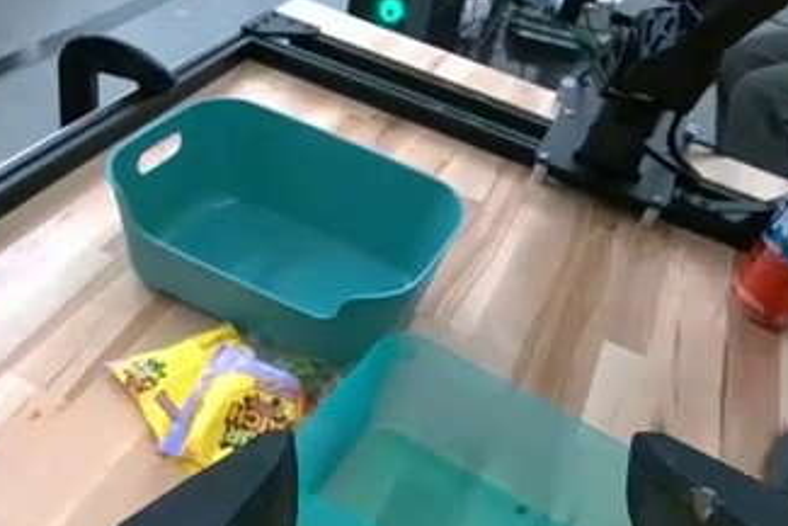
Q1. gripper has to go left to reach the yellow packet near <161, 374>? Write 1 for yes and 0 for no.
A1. 1

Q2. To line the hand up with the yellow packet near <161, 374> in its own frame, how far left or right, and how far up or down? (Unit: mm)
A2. left by 144 / down by 114

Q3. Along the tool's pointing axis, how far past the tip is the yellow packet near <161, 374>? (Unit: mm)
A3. 307

